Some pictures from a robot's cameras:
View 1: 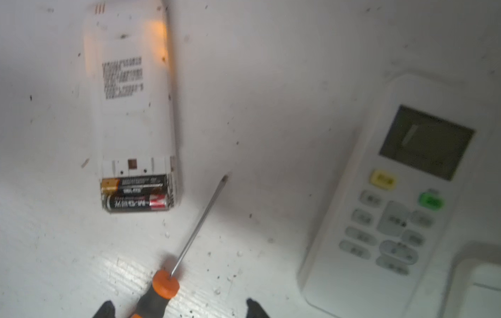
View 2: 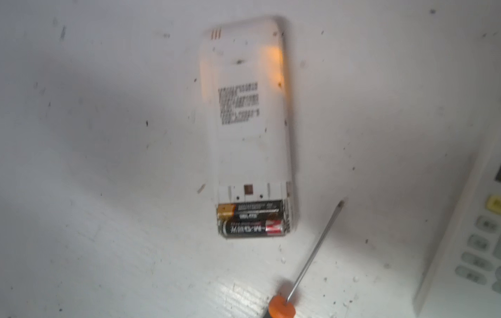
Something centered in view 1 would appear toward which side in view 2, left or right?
Right
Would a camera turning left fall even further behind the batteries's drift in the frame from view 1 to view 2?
Yes
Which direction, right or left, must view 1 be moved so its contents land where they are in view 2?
Right
